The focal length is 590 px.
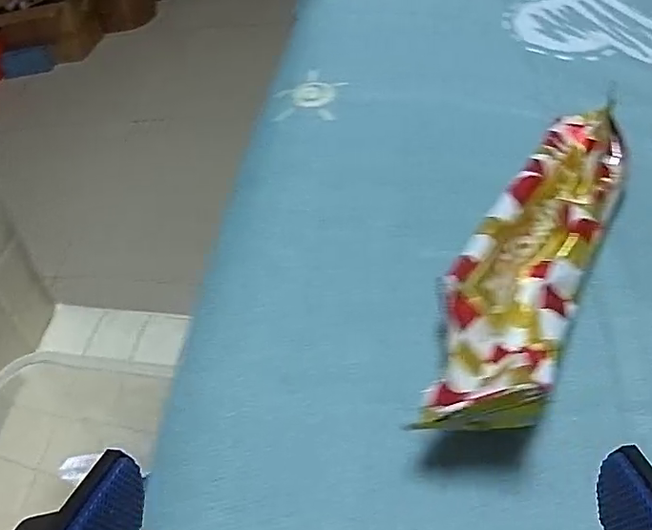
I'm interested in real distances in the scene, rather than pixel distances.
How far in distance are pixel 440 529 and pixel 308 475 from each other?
46 millimetres

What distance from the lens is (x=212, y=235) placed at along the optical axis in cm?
134.0

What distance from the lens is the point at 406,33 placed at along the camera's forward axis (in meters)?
0.368

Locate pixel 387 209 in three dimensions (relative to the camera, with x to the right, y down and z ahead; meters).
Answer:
(0.027, -0.025, 0.260)

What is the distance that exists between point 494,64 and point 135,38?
2013 mm

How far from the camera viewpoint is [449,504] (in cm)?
17.3

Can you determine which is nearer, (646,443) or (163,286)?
(646,443)

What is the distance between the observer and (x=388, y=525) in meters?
0.171

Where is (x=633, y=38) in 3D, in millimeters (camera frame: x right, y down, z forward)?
(222, -171, 369)

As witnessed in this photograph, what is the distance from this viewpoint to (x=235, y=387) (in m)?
0.207

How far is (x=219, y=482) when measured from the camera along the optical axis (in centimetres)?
18.4

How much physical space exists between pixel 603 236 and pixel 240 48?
6.103 feet

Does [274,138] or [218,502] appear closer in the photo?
[218,502]

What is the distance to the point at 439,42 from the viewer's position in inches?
14.10

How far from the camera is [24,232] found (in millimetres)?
1390

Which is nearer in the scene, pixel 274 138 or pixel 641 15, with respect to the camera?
pixel 274 138

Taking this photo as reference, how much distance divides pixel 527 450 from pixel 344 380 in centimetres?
6.9
